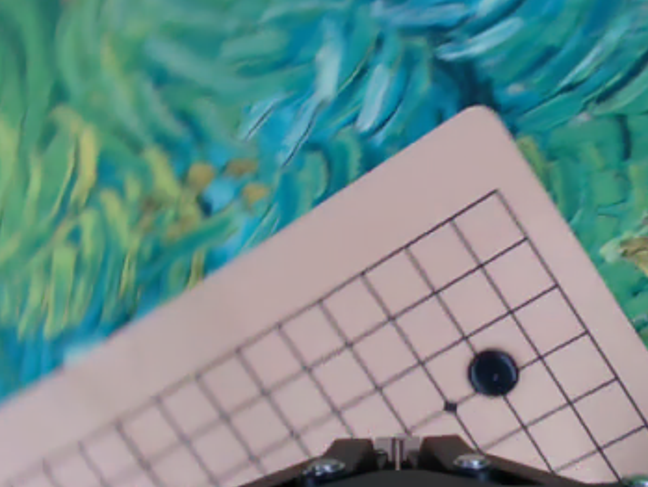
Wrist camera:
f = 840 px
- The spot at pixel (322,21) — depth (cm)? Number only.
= 33.5
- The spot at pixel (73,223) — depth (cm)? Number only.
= 37.7
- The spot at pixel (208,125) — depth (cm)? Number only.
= 35.5
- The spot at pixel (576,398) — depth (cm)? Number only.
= 34.8
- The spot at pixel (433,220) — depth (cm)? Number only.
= 34.4
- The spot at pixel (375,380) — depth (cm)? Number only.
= 36.5
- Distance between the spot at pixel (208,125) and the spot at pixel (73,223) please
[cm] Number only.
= 7.6
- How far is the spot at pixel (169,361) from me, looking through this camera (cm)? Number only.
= 38.3
